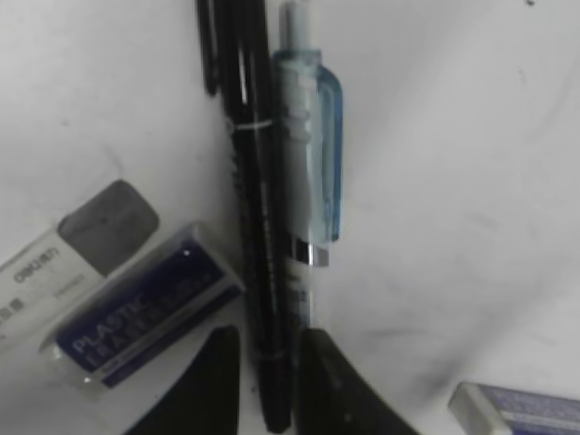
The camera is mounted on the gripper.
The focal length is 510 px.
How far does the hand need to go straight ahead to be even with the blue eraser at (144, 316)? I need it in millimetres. Approximately 8 mm.
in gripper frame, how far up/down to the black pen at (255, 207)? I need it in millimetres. 40 mm up.
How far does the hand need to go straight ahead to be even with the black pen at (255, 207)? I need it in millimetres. Approximately 10 mm.
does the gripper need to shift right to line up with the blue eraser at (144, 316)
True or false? False
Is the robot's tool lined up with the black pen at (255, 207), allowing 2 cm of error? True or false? False
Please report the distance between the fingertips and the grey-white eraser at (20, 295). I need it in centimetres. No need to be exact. Approximately 6 cm.
